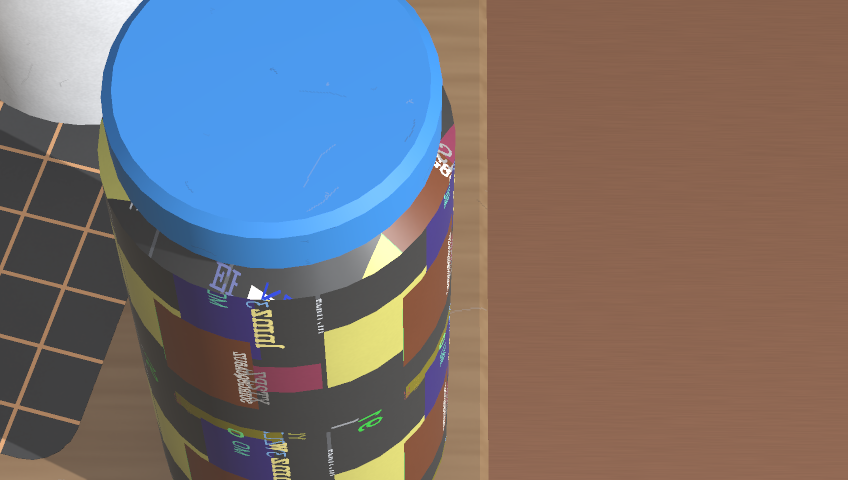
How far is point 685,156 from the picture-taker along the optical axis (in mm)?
1460

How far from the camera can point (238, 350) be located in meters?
0.440

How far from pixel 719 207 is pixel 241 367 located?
1.021 meters

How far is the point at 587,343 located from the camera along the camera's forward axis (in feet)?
4.595

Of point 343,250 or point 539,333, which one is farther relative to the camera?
point 539,333

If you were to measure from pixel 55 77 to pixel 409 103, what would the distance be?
17.9 cm

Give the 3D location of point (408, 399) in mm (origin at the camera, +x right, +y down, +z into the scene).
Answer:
(-3, 32, 482)

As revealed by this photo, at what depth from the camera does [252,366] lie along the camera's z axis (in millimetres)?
445

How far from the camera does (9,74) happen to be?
578 millimetres

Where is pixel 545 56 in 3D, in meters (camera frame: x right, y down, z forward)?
(0.076, -0.114, 1.494)

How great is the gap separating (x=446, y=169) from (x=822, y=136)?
1065mm

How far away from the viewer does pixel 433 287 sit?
1.486 feet

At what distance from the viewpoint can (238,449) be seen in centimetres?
48.2

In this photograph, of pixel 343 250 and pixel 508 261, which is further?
pixel 508 261

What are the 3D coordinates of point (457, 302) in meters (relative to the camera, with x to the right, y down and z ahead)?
(0.008, 0.015, 0.568)

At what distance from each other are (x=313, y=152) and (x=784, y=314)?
1.028m

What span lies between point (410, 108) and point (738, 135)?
107.2cm

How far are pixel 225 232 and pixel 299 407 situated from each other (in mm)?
65

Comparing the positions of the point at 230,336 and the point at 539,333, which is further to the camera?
the point at 539,333

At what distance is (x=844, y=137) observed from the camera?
1.467m

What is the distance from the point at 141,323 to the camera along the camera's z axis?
1.521ft
